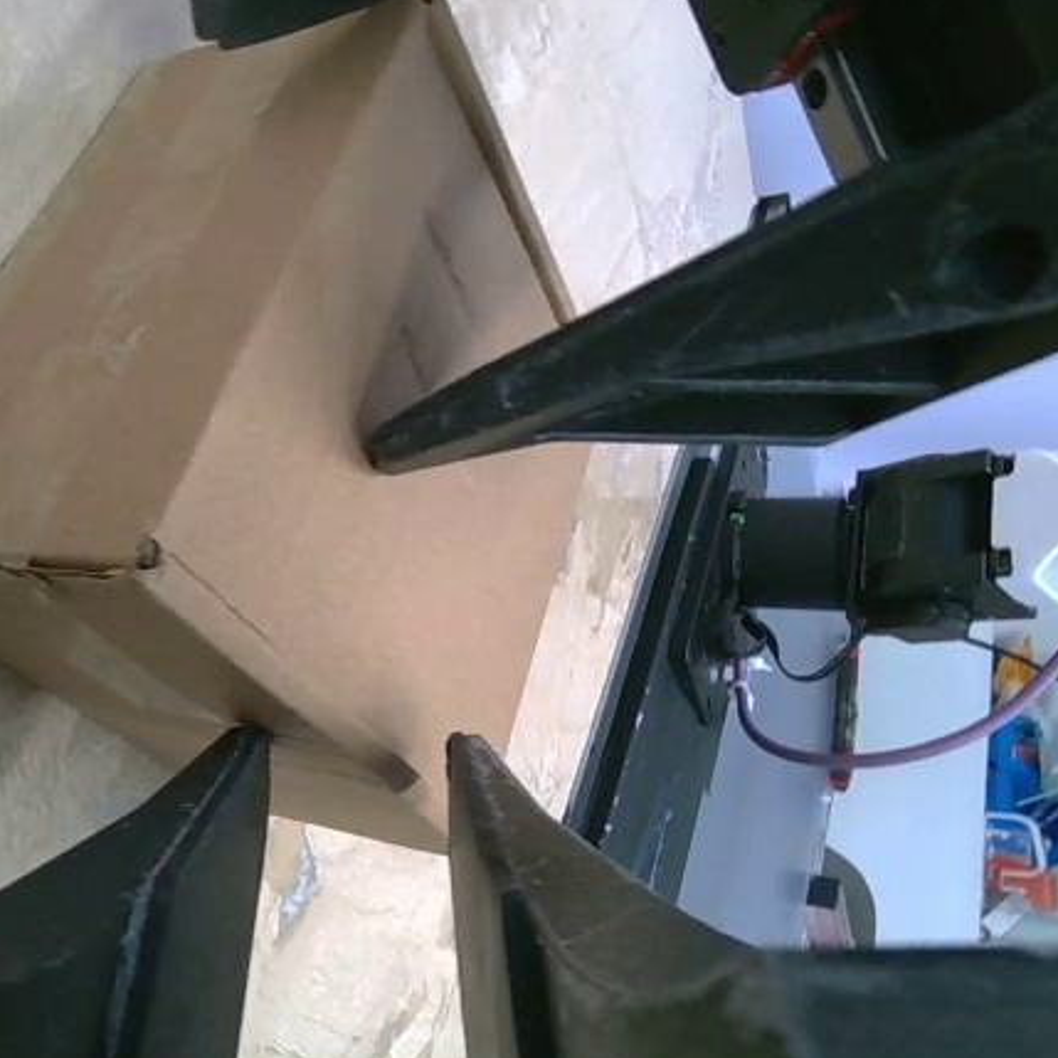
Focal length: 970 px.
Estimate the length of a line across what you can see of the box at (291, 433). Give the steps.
Real size ≈ 12.0 cm
Edges: (114, 729), (475, 128)
Apparent size = √((475 − 114)² + (729 − 128)²) = 701 px
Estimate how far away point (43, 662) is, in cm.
14.7
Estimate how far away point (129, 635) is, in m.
0.121
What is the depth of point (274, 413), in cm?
12.3
